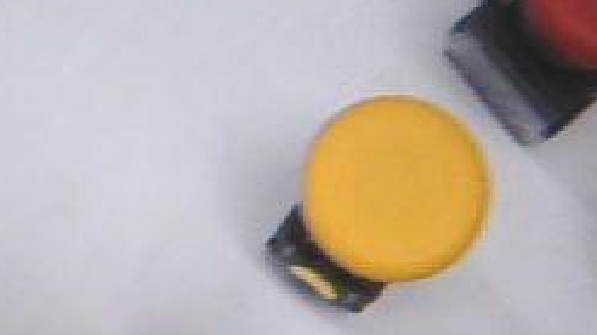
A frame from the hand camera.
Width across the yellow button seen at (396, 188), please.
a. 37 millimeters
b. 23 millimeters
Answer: a
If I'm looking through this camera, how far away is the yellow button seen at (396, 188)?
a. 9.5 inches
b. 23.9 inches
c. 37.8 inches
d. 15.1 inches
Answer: a
